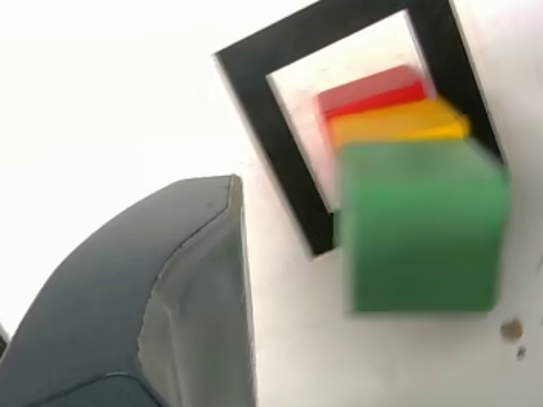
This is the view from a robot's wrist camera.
What's the camera depth reading for pixel (74, 343)? 7.8cm
So is pixel (486, 389) further from the camera than 65cm, would you say? (Y/N) N
How far is pixel (275, 301) from where the picture was taken? 30.2cm
How far into the scene is pixel (517, 329), counting from the camera? 30.2cm
Where along the depth axis is pixel (540, 285), counting from the camera? 29.4cm
what is distance between pixel (74, 343) and pixel (54, 225) 22.9cm
Roughly how far is pixel (275, 301) from pixel (540, 285) in the actual scene? 12.8cm
